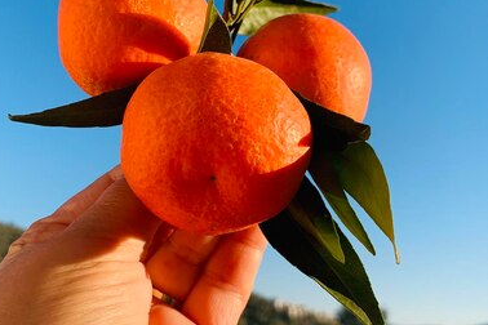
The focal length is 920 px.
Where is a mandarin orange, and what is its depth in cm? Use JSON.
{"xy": [214, 143], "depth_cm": 30.1}
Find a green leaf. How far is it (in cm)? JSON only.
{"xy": [84, 111], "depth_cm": 33.9}
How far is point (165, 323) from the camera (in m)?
0.431
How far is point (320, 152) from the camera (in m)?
0.338
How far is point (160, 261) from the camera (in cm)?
46.8
